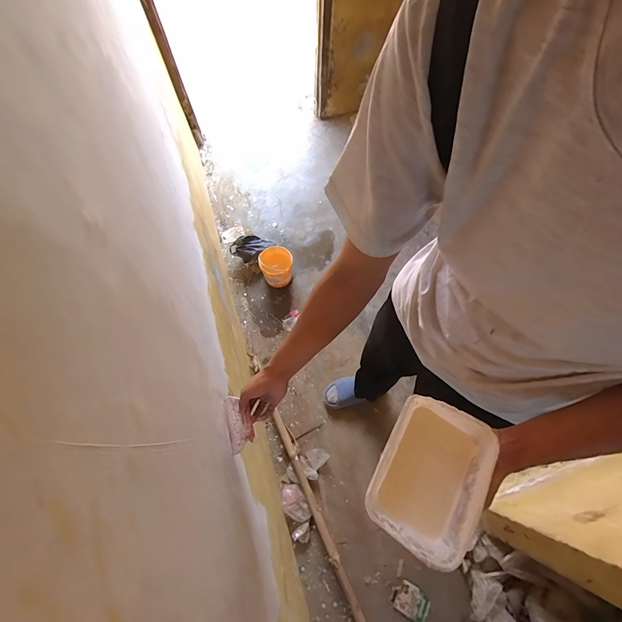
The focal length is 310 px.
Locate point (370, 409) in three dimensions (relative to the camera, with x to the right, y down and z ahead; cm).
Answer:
(25.6, 42.8, 133.0)

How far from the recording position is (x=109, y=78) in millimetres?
584

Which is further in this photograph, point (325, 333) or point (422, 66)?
point (325, 333)

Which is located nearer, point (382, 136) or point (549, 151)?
point (549, 151)

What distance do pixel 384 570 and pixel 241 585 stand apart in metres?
0.88

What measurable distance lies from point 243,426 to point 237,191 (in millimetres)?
1428

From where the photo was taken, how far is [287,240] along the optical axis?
160.9 cm

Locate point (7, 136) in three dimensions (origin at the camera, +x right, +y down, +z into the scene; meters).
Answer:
(-0.260, -0.150, 0.264)

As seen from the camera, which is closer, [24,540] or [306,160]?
[24,540]

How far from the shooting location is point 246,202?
5.518ft

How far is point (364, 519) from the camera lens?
3.897 ft

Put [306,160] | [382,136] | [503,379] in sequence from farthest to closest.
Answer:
[306,160]
[503,379]
[382,136]

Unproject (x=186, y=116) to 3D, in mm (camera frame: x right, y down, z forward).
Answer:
(-669, -1040, 1645)

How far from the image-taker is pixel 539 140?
0.618ft

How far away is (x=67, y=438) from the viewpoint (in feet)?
0.75

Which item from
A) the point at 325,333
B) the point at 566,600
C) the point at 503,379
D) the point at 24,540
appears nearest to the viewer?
the point at 24,540

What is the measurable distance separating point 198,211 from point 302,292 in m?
0.60

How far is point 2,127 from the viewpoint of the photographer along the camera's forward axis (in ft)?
0.85

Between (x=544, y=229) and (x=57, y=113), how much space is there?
0.62 meters

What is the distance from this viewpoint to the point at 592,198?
0.597 feet

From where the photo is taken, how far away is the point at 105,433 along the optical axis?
275mm

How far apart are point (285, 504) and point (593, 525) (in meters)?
0.92

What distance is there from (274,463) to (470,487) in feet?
3.33
